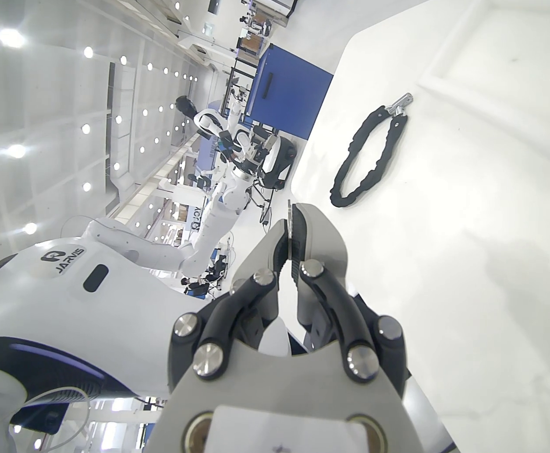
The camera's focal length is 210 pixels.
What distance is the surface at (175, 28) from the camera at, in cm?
551.8 centimeters
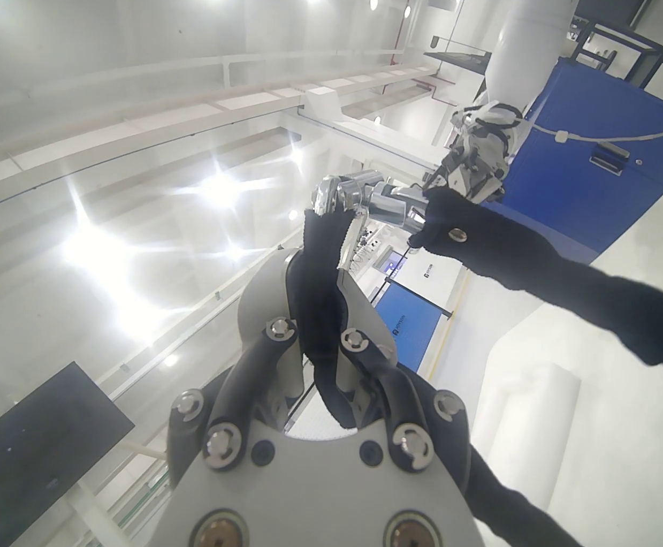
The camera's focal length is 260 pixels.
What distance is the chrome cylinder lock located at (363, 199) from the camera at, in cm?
11.5 centimeters
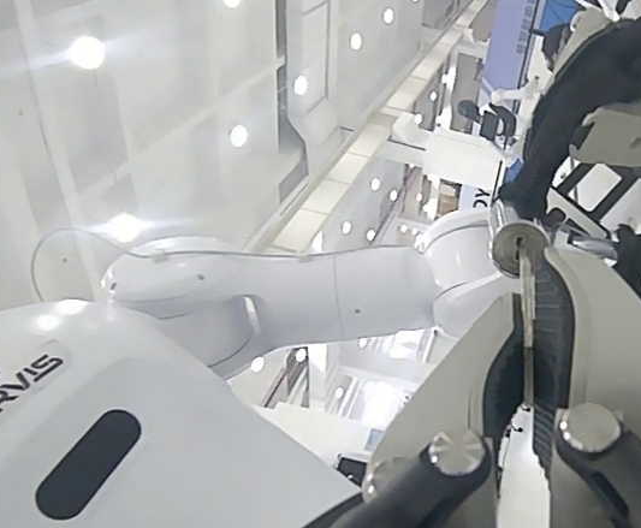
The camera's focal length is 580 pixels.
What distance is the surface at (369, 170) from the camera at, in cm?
630.7 centimeters
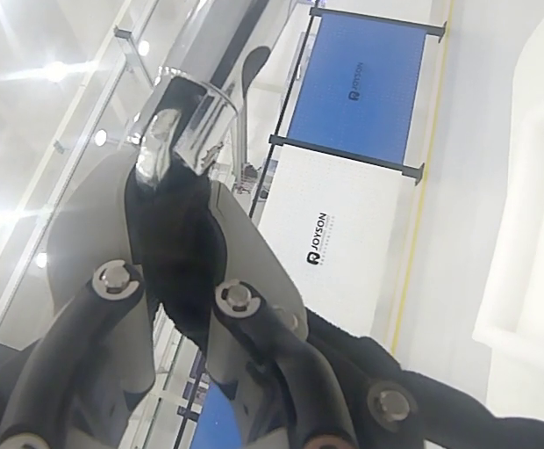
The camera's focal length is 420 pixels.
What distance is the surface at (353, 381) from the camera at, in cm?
8.4 centimeters
